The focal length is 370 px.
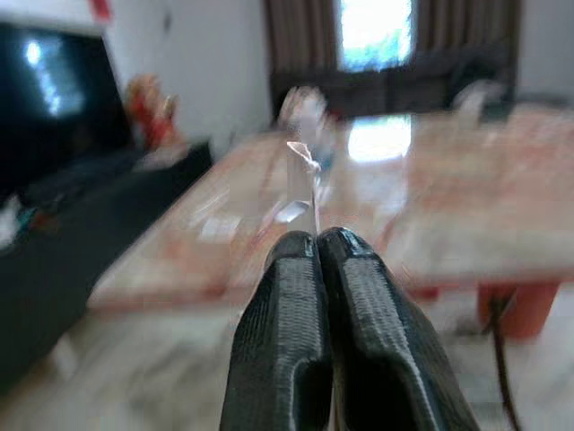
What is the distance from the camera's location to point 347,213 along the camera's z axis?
490mm

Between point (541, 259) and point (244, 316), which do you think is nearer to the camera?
point (244, 316)

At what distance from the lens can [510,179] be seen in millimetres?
534

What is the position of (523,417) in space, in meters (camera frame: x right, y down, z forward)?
(0.603, 0.524, 0.939)

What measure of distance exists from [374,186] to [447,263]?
24.6 cm

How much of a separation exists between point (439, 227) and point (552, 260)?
0.370ft

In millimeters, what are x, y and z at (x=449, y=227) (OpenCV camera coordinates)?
(183, 15, 417)

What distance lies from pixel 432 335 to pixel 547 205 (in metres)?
0.480

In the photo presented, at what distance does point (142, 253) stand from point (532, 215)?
47.0 centimetres

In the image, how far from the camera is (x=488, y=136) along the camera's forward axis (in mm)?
817

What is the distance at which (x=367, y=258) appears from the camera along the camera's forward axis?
73 millimetres

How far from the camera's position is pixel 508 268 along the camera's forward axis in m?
0.332

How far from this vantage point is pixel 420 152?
767mm

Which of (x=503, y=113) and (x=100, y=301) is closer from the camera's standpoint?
(x=100, y=301)

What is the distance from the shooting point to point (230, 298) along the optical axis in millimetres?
360

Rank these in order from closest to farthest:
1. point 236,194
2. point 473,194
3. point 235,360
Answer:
point 235,360
point 473,194
point 236,194

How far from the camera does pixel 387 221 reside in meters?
0.451
